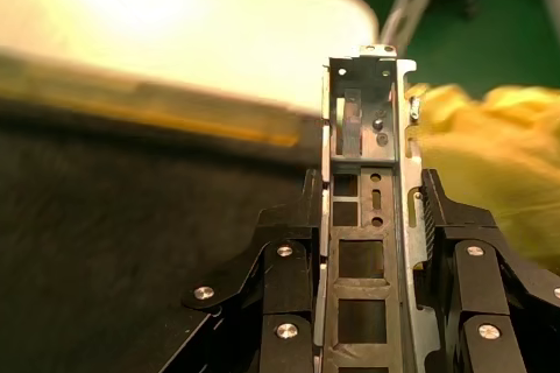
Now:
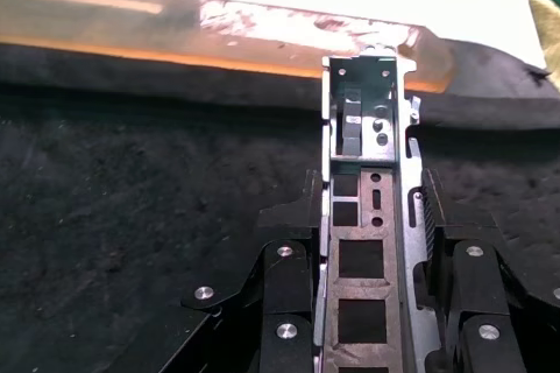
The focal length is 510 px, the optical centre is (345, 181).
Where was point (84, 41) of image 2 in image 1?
[88, 102]
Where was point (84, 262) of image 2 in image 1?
[83, 215]
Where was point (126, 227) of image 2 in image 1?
[105, 200]
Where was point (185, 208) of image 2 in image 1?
[136, 193]
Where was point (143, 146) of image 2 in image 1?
[117, 160]
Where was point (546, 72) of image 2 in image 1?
hidden
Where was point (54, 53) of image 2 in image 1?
[72, 108]
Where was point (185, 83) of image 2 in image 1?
[142, 128]
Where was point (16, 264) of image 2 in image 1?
[50, 213]
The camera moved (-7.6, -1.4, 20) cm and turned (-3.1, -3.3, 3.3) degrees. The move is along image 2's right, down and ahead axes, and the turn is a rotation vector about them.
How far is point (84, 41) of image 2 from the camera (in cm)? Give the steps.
Match in image 1: (88, 102)
Lens distortion: small
With the camera's turn undone = (88, 102) rotated by (3.1, 3.3, -3.3) degrees = (117, 90)
Shift in y = 90 - 41 = 49 px
Pixels from centre = 90 - 181 = -91 px
Depth = (focal length * move down - pixels from centre * move ahead) / shift = (510 * (-1.4) - (-91) * 20) / 49 = (-714 - (-1820)) / 49 = 1106 / 49 = 22.6 cm
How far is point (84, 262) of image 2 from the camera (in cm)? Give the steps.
Match in image 1: (83, 215)
Lens distortion: small
With the camera's turn undone = (83, 215) rotated by (3.1, 3.3, -3.3) degrees = (121, 201)
Shift in y = 201 - 262 = -61 px
Pixels from centre = 201 - 181 = 20 px
Depth = (focal length * move down - pixels from centre * move ahead) / shift = (510 * (-1.4) - 20 * 20) / (-61) = (-714 - 400) / (-61) = -1114 / (-61) = 18.3 cm
